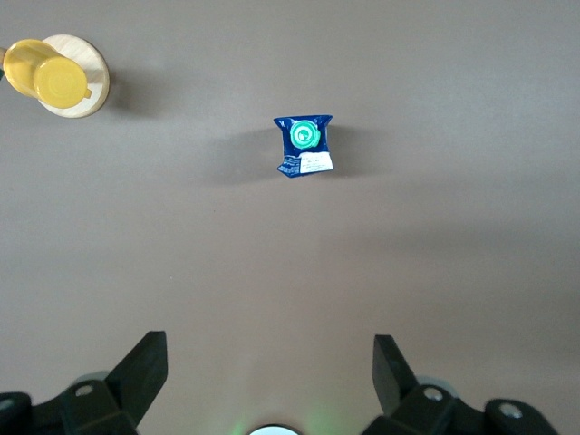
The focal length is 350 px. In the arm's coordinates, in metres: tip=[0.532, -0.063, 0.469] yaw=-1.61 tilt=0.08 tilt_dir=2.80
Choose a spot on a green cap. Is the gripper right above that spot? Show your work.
Green cap: at (304, 135)
Spot straight below the gripper: (293, 212)
Error right in the image ≈ 0.020 m
Error up in the image ≈ 0.120 m
Image right, in the arm's axes = (cos(yaw), sin(yaw)) = (cos(-1.61), sin(-1.61)) = (-0.039, -0.999)
Image up, in the arm's axes = (-sin(yaw), cos(yaw)) = (0.999, -0.039)
Move = error right * image right + error up * image up = 0.020 * (-0.039, -0.999) + 0.120 * (0.999, -0.039) = (0.119, -0.025) m
Target = tip + move = (0.532, -0.063) + (0.119, -0.025) = (0.651, -0.088) m
Distance to move = sqrt(0.119^2 + (-0.025)^2) = 0.122 m
Lined up (within 0.02 m)? 0.122 >= 0.02, so no
